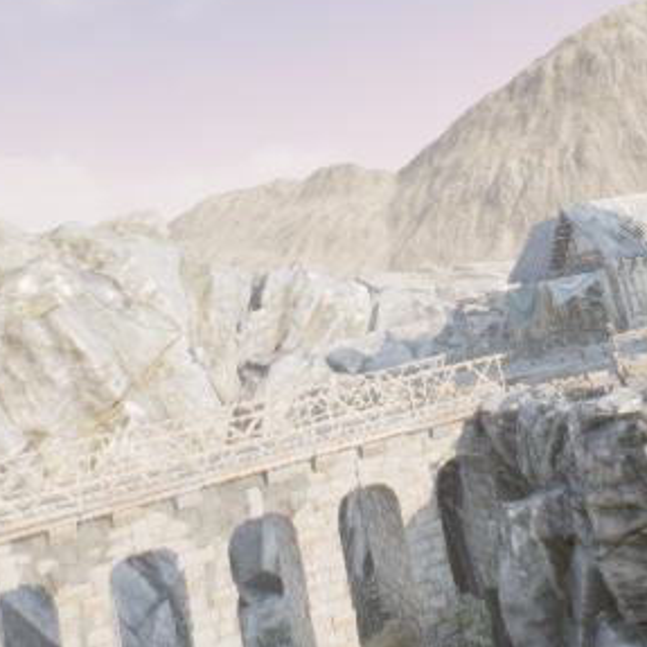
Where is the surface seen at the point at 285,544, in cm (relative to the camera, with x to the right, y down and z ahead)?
(-105, 629, 2330)

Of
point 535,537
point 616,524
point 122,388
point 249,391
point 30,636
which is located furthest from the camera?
point 249,391

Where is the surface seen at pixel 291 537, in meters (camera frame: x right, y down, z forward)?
(-0.80, 5.76, 21.98)

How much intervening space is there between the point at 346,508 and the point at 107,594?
1506 cm

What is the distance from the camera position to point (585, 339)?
111 feet

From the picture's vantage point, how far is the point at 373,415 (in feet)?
80.1

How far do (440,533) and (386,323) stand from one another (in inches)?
920

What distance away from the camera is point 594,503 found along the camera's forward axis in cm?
1645

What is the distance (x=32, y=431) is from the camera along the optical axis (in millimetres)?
33418

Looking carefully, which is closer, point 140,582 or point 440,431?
point 440,431

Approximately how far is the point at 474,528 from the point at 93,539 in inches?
461

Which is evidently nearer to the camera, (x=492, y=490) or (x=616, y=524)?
(x=616, y=524)

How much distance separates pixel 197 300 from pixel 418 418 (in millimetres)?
24073

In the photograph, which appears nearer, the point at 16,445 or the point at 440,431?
the point at 440,431

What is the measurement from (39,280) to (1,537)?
20.1 meters

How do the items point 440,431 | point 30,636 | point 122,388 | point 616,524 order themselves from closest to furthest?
point 616,524 < point 440,431 < point 30,636 < point 122,388

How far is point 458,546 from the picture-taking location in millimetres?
25615

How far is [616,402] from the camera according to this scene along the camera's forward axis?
16.4 metres

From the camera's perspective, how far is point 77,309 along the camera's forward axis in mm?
36468

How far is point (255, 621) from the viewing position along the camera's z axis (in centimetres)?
2966

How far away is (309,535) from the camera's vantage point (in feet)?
68.9

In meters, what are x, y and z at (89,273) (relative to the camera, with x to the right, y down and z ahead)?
(-12.26, -2.93, 39.04)

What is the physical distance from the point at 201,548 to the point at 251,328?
23.2 meters
